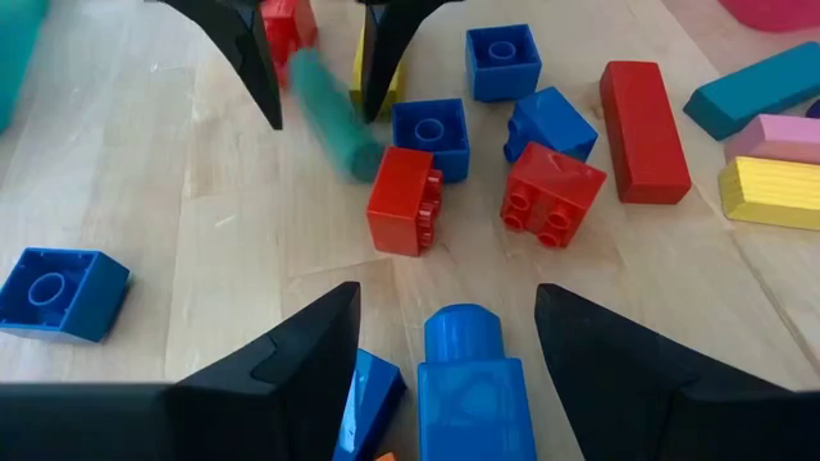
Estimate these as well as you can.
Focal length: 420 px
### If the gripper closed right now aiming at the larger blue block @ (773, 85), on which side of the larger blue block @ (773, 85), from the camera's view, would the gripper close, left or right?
left

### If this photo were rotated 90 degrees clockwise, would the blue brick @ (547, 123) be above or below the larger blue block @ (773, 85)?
above

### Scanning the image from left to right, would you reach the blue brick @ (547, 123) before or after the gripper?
after

